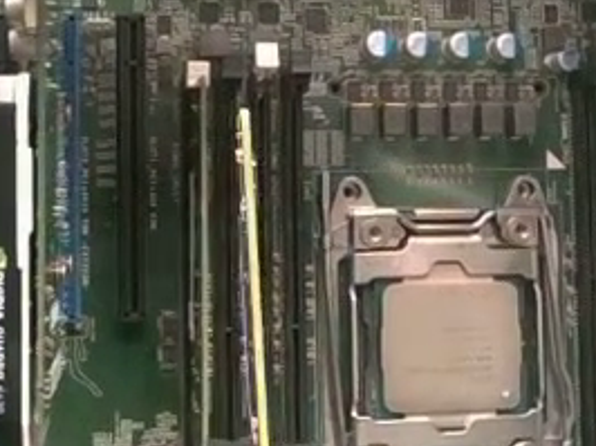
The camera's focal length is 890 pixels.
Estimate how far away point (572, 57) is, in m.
0.275
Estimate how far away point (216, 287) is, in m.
0.266
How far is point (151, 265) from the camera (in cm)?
26.7
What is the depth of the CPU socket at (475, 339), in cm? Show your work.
True span: about 7.6 cm
Opposite edges: (324, 347), (566, 335)
Apparent span = sqrt((566 - 324)^2 + (347 - 335)^2) = 242 px
Distance from the camera = focal length * true span / apparent span = 890 * 7.6 / 242 = 28.0 cm
